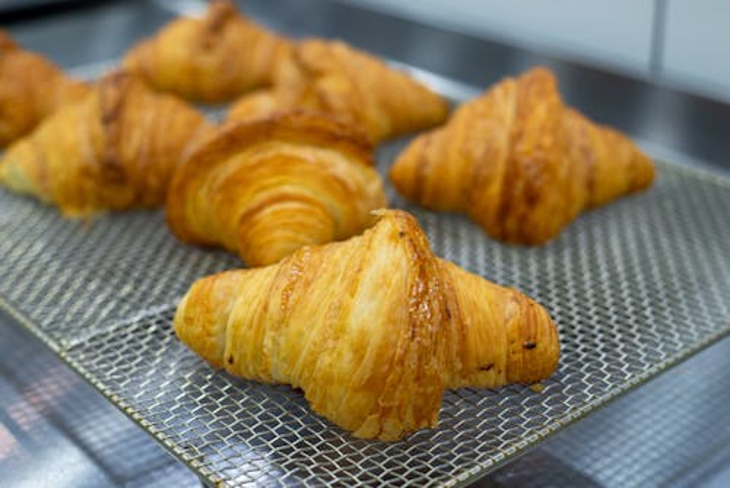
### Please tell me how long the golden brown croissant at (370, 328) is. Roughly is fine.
0.13m.

